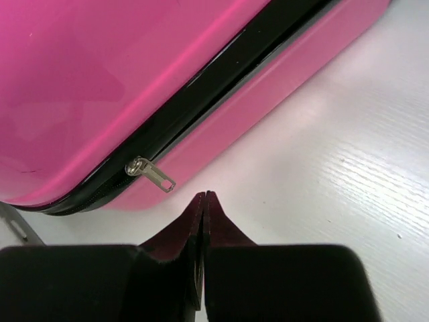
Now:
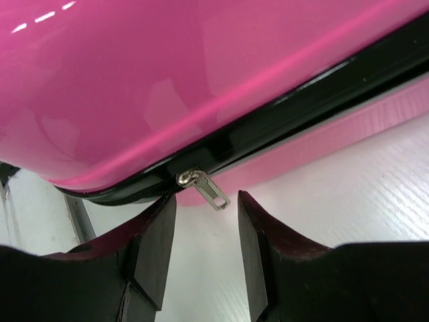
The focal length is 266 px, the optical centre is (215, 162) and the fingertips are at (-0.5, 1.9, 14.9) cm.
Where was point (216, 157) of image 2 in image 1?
[151, 143]
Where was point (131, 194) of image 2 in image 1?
[92, 193]
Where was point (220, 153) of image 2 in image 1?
[153, 139]
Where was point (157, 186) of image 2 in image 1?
[112, 180]
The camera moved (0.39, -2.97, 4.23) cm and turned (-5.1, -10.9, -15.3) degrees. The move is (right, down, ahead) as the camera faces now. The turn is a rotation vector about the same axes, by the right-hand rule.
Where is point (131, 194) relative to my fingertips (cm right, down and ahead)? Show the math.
Match in image 1: (92, 193)
Lens distortion: small
With the camera's turn undone = (92, 193) rotated by (5.1, 10.9, 15.3) degrees = (148, 143)
Disparity in y = 143 - 194 = -51 px
Pixels from centre = 143 - 162 = -19 px
Depth = (focal length * move down - pixels from centre * move ahead) / disparity = (266 * (-2.97) - (-19) * 4.23) / (-51) = (-790.02 - (-80.37)) / (-51) = -709.65 / (-51) = 13.9 cm
Right of the camera = (x - centre x) * depth / focal length = (131 - 215) * 13.9 / 266 = -4.4 cm
Down from the camera = (y - centre y) * depth / focal length = (194 - 162) * 13.9 / 266 = 1.7 cm
Offset = (right, down, depth) - fingertips = (-4.4, 1.7, 13.9) - (-0.5, 1.9, 14.9) = (-3.9, -0.2, -1.0) cm
Would the fingertips close on that exact spot? maybe
